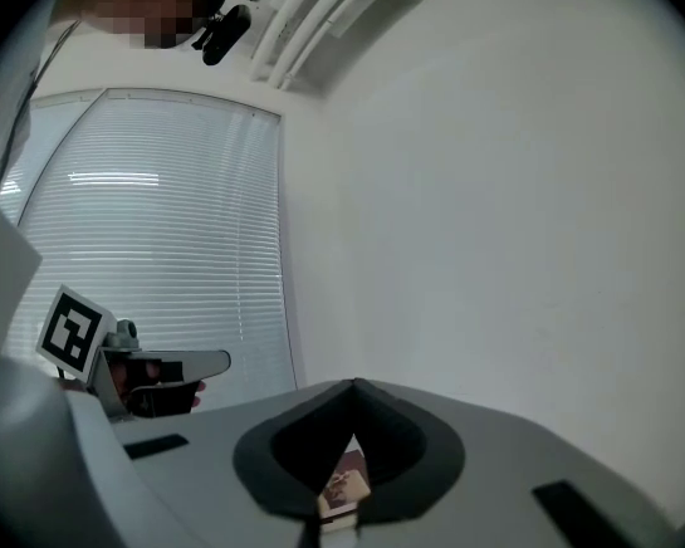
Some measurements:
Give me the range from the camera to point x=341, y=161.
90.6 centimeters
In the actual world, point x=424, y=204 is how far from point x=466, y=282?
26.6 centimeters
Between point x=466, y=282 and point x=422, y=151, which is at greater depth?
point x=422, y=151
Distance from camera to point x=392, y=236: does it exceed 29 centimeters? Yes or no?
yes
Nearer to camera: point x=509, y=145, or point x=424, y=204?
point x=509, y=145
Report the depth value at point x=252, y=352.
54.5 centimeters
